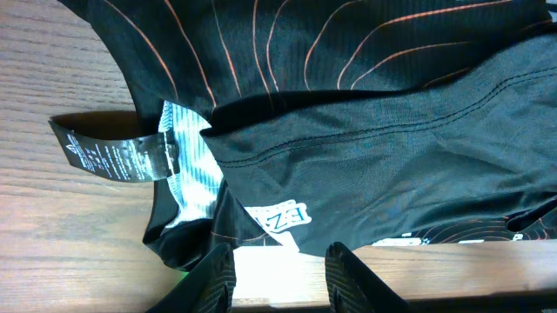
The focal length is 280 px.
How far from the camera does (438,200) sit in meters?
0.19

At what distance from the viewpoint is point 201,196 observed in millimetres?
173

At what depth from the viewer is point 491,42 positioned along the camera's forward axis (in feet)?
0.39

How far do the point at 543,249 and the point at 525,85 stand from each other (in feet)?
0.89

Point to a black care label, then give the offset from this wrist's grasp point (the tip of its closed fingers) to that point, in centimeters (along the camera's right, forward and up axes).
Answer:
(110,152), offset (-7.8, 3.5, 3.6)

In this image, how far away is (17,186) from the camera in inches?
6.07

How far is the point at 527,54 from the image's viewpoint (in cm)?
11.7

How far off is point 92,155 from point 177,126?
1.66 inches

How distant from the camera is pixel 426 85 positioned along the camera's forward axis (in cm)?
12.4

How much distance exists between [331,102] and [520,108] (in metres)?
0.10

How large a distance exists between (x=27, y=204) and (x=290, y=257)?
187 mm

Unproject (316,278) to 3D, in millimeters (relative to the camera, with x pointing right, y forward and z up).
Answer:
(36, 283, -122)

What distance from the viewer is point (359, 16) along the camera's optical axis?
0.347 ft

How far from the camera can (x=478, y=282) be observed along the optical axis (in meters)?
0.35

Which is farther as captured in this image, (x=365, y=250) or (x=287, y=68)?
(x=365, y=250)

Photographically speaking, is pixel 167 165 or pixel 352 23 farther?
pixel 167 165

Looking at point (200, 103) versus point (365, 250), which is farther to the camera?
point (365, 250)

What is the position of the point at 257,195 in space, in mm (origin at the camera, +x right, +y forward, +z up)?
(-13, 157, -21)
